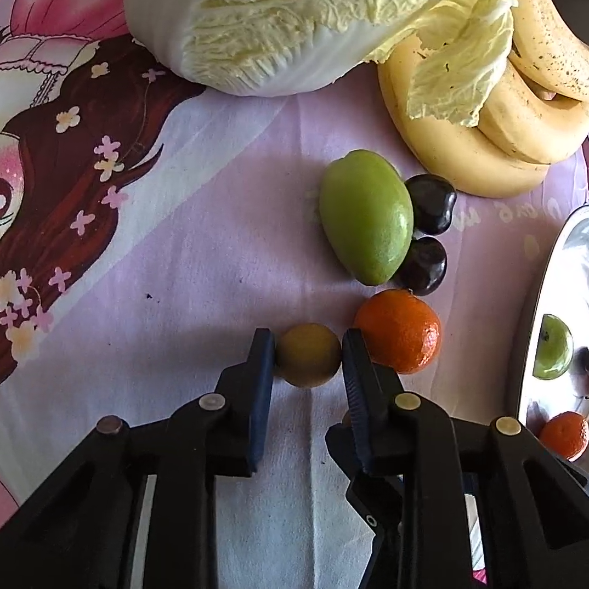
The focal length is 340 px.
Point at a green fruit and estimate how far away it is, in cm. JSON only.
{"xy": [365, 206], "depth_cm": 12.2}
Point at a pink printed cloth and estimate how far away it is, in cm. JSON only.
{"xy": [88, 226], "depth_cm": 11.5}
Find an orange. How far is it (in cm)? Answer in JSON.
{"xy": [398, 325], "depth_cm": 12.3}
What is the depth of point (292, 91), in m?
0.13
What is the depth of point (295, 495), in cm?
12.3
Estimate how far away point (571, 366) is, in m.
0.20
